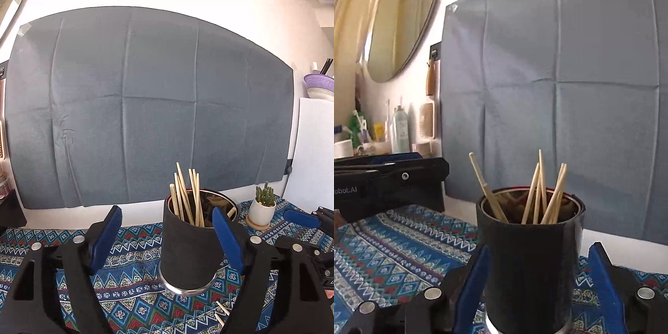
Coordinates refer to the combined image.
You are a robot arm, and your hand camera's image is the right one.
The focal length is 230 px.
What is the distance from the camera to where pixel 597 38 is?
1.269 feet

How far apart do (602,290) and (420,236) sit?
1.544ft

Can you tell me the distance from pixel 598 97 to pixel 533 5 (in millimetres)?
279

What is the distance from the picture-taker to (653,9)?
0.997 feet

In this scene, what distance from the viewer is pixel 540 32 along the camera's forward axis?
45.9cm

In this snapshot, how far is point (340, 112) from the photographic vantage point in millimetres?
934

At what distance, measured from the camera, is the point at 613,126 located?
40.0 centimetres

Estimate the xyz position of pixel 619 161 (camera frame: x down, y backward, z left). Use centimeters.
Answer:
(-1.4, -40.5, -22.4)

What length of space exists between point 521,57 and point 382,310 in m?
0.534

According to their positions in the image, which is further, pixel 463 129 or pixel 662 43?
pixel 463 129

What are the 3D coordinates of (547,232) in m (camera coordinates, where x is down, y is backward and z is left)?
(0.052, -0.179, -0.037)

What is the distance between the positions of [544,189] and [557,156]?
0.776 feet

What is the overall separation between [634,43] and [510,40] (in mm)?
283

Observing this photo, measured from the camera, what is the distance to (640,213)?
0.393 meters

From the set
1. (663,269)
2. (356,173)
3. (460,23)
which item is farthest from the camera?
(460,23)

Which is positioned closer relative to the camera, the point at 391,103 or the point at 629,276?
the point at 629,276

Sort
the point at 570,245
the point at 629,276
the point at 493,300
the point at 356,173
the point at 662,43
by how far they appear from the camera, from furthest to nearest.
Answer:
the point at 662,43 → the point at 493,300 → the point at 570,245 → the point at 356,173 → the point at 629,276

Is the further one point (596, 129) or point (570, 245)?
point (596, 129)

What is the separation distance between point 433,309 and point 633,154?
0.424 meters

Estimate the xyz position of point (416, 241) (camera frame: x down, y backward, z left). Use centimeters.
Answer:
(15.2, -46.0, 18.4)

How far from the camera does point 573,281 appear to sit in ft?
0.711

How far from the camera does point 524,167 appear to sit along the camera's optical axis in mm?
541

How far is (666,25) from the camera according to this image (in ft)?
0.977
